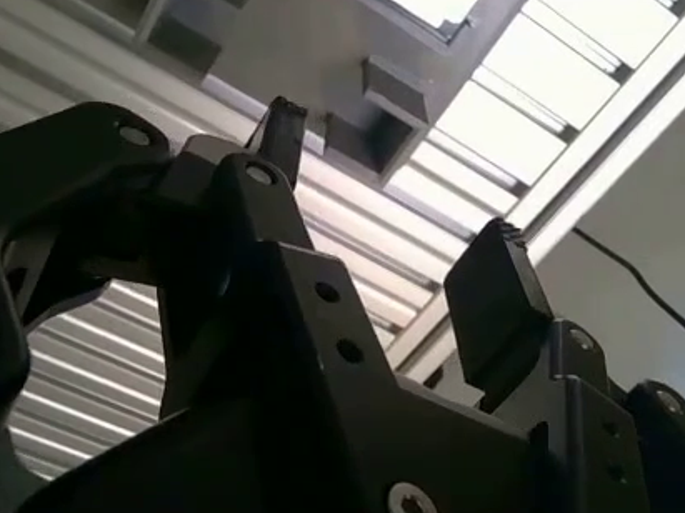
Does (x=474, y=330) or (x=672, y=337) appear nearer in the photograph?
(x=474, y=330)

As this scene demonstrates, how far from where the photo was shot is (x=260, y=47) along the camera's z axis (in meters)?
0.30

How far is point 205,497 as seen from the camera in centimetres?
6.6

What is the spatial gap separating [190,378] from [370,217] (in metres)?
0.28

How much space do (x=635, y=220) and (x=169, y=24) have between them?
1.24 meters

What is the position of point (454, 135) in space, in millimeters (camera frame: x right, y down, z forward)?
(58, -63, 337)

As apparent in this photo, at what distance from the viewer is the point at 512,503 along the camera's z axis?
0.08 metres

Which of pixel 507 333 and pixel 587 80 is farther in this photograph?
pixel 587 80

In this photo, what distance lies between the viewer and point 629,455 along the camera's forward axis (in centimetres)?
8.8

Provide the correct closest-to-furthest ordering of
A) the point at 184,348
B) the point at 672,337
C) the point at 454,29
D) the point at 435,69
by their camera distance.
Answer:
the point at 184,348, the point at 454,29, the point at 435,69, the point at 672,337

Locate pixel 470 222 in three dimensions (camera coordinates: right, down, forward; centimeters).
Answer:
(7.2, -1.9, 36.9)

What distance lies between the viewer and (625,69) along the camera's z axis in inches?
12.41

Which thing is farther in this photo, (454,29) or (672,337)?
(672,337)

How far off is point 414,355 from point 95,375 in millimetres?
209

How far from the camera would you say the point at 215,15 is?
0.30m

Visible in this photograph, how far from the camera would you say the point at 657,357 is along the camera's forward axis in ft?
5.08

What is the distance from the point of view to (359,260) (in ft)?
1.26

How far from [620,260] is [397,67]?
1190 millimetres

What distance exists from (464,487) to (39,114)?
1.078 feet

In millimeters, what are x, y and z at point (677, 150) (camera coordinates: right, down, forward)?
(648, -204, 1233)

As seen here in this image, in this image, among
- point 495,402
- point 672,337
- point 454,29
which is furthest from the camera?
point 672,337

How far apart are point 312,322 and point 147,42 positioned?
22.4cm

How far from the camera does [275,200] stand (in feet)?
0.33
